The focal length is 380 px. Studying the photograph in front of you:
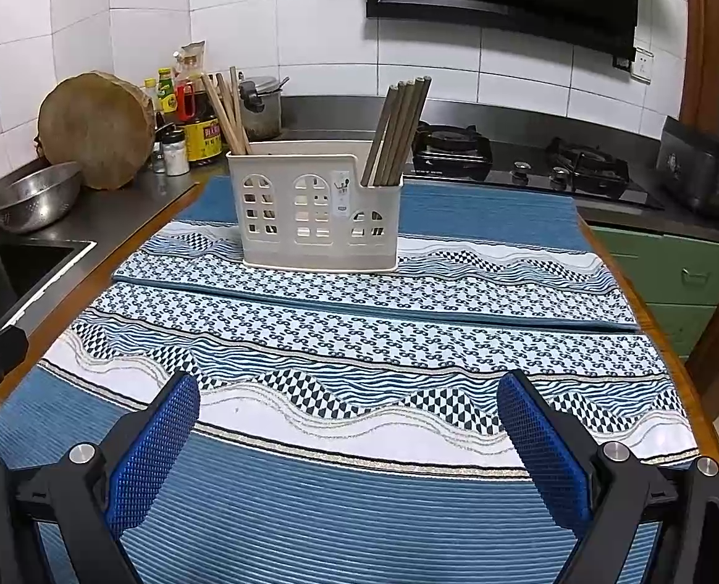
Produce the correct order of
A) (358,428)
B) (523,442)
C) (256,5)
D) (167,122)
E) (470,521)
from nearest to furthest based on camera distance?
(523,442)
(470,521)
(358,428)
(167,122)
(256,5)

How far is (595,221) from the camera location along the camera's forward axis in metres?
0.73

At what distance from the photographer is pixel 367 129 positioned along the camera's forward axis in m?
1.16

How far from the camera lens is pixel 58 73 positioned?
2.307ft

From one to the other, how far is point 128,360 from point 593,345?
0.48 meters

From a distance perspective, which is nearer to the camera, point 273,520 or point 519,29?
point 273,520

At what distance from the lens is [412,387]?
1.042ft

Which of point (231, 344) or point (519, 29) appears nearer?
point (231, 344)

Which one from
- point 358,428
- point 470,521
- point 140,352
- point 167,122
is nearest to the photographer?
point 470,521

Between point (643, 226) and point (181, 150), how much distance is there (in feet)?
3.75

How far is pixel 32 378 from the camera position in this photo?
0.940 feet

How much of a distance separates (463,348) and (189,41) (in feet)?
4.33

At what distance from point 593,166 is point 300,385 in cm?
99.3

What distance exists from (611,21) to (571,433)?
134.6 centimetres

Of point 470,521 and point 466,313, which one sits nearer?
point 470,521

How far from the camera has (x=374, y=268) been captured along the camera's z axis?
451 millimetres

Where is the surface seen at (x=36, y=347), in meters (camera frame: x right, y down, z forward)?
(-0.384, 0.074, 0.329)

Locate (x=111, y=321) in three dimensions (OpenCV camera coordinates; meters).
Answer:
(-0.282, 0.038, 0.368)

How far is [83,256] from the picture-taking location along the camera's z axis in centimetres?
51.9

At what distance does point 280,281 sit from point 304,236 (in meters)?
0.06

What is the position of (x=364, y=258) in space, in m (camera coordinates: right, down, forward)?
(0.005, -0.039, 0.443)

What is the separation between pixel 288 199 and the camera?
0.40 metres

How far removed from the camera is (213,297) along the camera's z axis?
0.41 metres
